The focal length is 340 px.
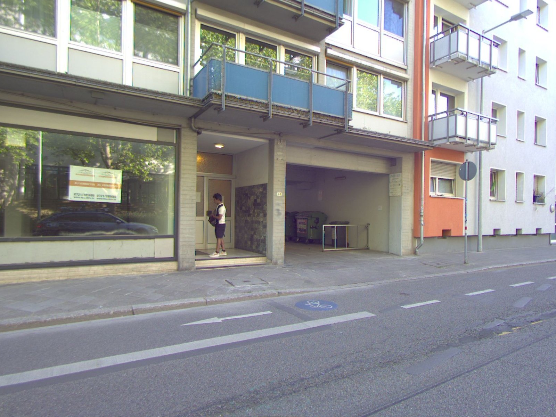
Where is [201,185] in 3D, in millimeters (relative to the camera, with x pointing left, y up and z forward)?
(2489, 697, 10974)

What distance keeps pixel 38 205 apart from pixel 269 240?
47.9 ft

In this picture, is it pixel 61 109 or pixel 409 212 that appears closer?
pixel 61 109

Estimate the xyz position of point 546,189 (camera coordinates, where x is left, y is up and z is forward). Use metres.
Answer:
(-13.69, 0.92, 17.71)

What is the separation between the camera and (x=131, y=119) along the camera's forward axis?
7.60 m

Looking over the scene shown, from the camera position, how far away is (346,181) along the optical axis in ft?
48.3

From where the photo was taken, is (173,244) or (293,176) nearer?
(173,244)

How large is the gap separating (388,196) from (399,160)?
1.32m

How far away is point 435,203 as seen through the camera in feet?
42.6

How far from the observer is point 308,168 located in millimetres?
16492

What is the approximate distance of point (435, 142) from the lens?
492 inches

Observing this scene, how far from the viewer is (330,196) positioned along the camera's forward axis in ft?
51.2

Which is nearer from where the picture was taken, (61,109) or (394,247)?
(61,109)

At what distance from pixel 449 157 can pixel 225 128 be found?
30.5 ft

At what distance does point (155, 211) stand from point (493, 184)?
14.6 m

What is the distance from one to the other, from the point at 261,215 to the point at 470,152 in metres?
9.72

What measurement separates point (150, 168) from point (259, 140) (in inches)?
145

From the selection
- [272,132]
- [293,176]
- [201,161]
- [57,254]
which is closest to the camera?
[57,254]

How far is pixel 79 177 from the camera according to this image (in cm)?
714

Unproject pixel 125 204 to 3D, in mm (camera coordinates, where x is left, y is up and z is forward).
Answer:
(7440, 202, 16547)

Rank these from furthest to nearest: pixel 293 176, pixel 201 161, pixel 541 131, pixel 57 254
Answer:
pixel 541 131 → pixel 293 176 → pixel 201 161 → pixel 57 254

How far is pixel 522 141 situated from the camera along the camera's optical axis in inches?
644

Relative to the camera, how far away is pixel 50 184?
724 inches
